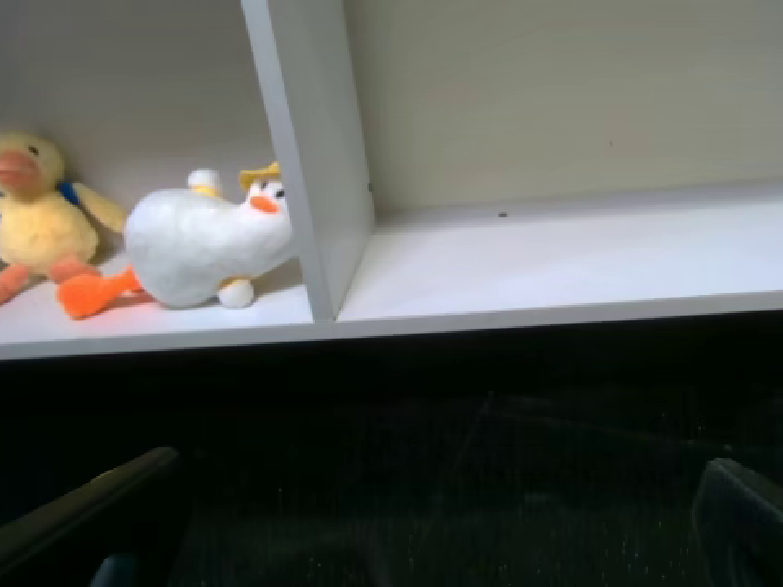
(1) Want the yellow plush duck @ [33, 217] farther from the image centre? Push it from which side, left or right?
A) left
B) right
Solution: B) right
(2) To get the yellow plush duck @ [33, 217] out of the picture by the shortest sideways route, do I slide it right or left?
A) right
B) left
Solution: B) left
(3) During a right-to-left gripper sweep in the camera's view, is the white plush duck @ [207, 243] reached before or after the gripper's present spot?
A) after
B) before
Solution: A) after
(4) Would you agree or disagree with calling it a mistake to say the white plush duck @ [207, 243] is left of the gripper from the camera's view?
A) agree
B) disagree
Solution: B) disagree
